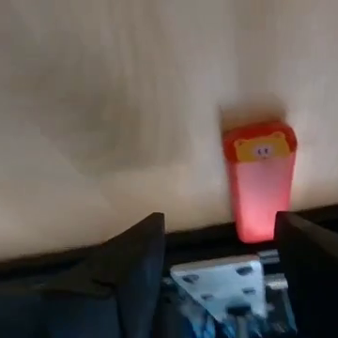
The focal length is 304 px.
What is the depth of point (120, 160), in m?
0.114
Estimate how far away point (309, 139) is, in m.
0.112
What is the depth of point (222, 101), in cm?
9.5
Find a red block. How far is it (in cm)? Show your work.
Position in the image: (258, 183)
Opposite edges: (230, 184), (292, 176)
Size in the image = √((292 − 230)² + (184 − 176)²) = 63 px
Physical size ≈ 2.2 cm
Depth = focal length × physical size / size in the image = 304 × 2.2 / 63 = 10.6 cm
